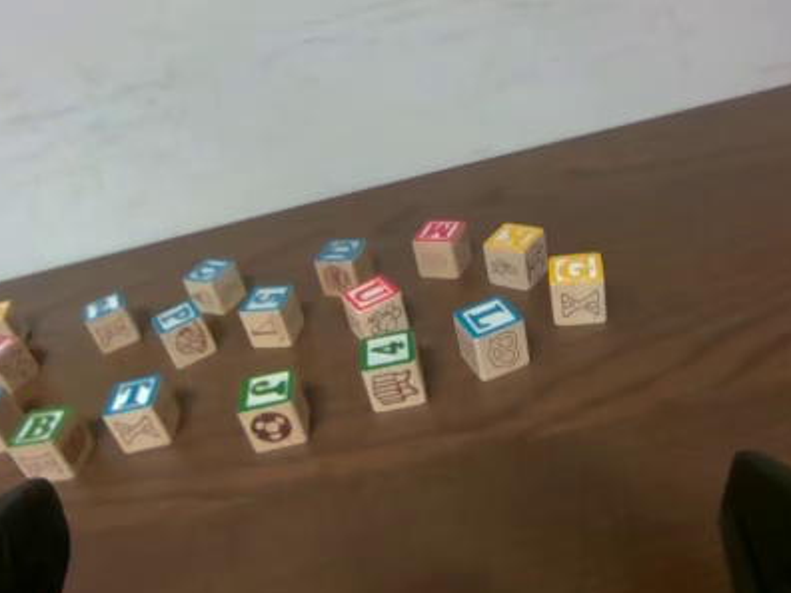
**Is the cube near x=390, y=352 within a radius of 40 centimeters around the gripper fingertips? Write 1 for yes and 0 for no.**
1

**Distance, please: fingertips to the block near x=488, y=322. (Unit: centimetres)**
26 centimeters, roughly.

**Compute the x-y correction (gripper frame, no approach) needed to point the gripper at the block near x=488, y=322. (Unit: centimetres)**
You'd move 6 centimeters to the right and 9 centimeters down.

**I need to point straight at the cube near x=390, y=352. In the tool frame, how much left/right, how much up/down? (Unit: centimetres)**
To line the gripper up with the cube near x=390, y=352 in its own frame, it should move 1 centimeter to the right and 10 centimeters down.

